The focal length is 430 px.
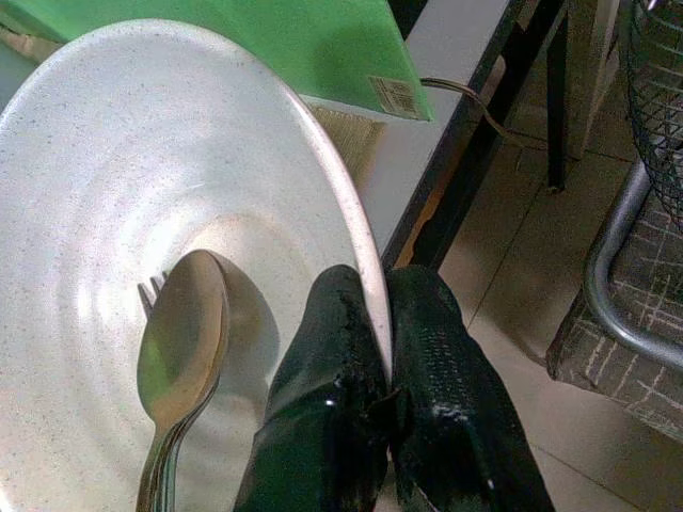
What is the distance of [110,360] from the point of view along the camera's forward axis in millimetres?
170

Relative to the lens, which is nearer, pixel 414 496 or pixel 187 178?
pixel 414 496

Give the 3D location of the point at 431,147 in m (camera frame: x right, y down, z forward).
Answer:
(0.042, -0.049, 0.202)

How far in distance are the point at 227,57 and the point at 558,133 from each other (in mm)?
742

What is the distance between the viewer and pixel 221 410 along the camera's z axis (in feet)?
0.51

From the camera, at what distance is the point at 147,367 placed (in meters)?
0.15

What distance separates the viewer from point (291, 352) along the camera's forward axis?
0.07m

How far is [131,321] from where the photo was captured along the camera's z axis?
6.84 inches

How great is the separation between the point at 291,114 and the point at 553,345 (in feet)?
1.51

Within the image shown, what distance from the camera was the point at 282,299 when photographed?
14.5 cm

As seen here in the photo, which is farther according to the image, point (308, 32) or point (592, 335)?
point (592, 335)

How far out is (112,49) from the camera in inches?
4.67

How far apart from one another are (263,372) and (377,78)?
0.425 ft

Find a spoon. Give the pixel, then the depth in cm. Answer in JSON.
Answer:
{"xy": [180, 341], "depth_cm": 14.9}

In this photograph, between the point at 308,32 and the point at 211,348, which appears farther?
the point at 308,32

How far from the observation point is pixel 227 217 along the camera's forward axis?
0.512ft

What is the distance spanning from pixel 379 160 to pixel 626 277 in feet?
1.09

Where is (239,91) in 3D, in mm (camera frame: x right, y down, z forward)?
(-26, -41, 110)
